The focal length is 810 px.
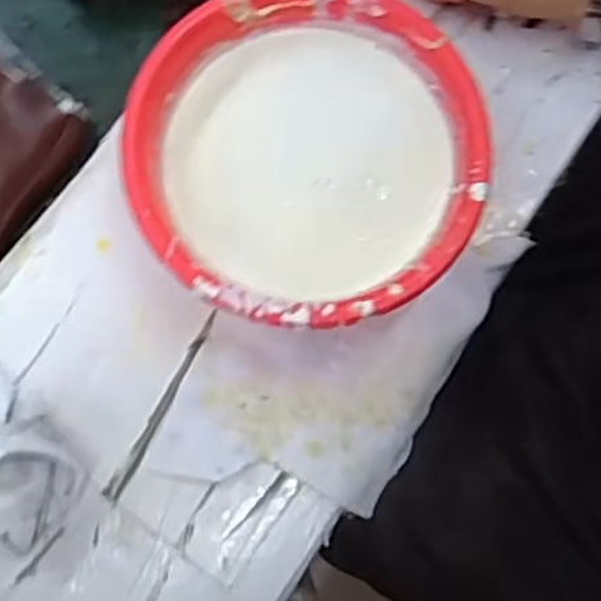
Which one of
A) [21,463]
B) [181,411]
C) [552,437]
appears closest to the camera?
[21,463]

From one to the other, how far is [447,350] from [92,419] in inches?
8.11

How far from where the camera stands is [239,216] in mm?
427

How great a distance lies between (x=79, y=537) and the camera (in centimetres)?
45.8

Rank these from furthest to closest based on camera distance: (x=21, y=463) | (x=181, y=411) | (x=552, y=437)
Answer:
(x=552, y=437), (x=181, y=411), (x=21, y=463)

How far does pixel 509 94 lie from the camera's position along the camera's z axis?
512 mm

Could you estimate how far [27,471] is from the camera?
421 millimetres

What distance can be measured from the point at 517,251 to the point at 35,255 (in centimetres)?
28.6

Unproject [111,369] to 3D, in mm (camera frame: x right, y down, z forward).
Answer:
(-109, 39, 475)

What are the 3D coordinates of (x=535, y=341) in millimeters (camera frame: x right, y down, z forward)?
(157, 26, 541)

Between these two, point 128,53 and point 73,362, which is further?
point 128,53

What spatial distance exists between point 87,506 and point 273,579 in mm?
109

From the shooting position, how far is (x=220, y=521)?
46.0 cm

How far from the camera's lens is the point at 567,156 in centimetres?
49.8

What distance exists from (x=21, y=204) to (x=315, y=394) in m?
0.214

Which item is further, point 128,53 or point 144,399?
point 128,53

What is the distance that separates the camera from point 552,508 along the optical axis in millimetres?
504

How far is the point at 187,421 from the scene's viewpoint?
18.31 inches

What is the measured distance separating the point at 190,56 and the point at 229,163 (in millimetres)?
67

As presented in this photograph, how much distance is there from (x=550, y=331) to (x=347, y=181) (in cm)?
18.9

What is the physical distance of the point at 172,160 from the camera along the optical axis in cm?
42.0

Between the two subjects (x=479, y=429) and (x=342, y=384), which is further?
(x=479, y=429)

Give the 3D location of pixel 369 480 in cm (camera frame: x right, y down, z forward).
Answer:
(3.9, 9.9, 46.5)
